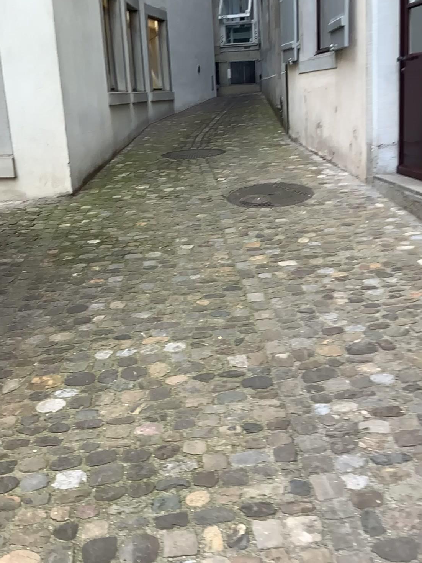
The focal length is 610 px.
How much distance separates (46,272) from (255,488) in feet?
7.37

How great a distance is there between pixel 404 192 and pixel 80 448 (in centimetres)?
330

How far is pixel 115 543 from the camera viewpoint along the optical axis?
1.80 metres

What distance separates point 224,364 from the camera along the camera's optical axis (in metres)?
2.64

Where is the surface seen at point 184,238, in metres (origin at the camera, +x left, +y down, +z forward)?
(0.18, -0.29, 4.16)

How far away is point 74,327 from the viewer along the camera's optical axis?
10.0ft

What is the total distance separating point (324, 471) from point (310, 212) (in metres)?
2.72

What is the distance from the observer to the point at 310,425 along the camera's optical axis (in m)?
2.22

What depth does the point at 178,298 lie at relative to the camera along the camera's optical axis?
129 inches

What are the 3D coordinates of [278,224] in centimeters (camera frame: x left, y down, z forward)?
(-48, -40, 428)

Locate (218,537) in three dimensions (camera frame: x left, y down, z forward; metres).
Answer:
(-0.02, 0.73, 1.80)

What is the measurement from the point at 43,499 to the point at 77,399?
0.54m

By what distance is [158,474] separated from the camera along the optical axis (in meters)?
2.05

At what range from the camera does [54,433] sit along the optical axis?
7.47 feet

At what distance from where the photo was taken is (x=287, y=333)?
284 cm

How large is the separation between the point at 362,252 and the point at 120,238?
5.41ft

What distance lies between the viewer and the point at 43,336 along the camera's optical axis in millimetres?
2993

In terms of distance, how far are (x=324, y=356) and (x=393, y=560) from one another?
1034mm
